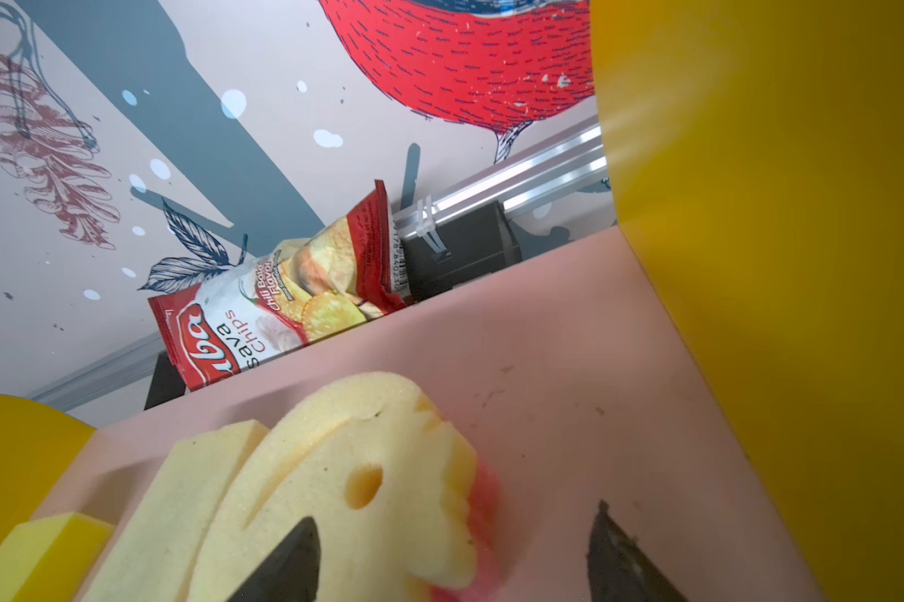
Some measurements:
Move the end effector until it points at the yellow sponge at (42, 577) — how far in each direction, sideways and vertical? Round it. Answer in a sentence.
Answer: Relative to where the gripper currently aims, the yellow sponge at (42, 577) lies 0.23 m to the left and 0.12 m down.
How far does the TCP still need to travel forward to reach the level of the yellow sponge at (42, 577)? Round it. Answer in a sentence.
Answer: For the fingertips to be even with the yellow sponge at (42, 577), the arm must advance 0.06 m.
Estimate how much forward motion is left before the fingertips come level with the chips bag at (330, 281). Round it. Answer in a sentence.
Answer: Along where the gripper points, the separation between its tips and the chips bag at (330, 281) is 0.19 m.
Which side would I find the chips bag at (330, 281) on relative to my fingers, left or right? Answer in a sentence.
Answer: The chips bag at (330, 281) is positioned to the gripper's left.
